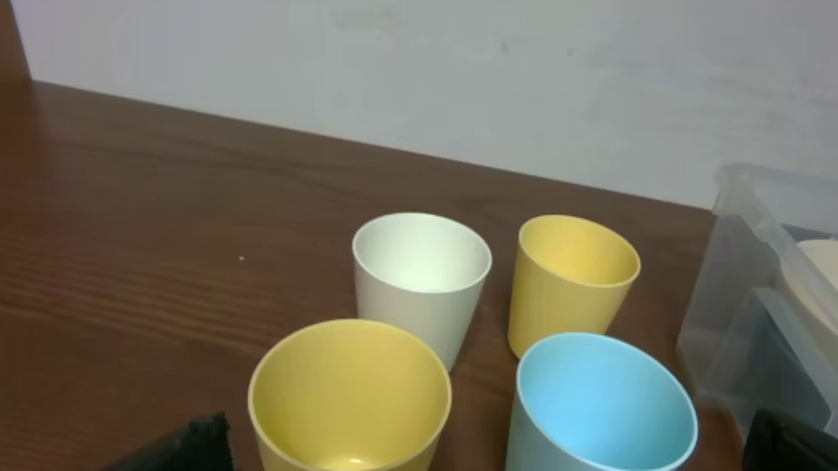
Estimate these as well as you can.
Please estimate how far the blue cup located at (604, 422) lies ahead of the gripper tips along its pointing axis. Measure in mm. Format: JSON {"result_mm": 134}
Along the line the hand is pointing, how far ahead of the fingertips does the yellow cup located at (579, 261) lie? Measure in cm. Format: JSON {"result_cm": 24.7}
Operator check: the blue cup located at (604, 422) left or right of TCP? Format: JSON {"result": "right"}
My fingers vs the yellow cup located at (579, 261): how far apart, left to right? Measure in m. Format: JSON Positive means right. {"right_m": 0.068}
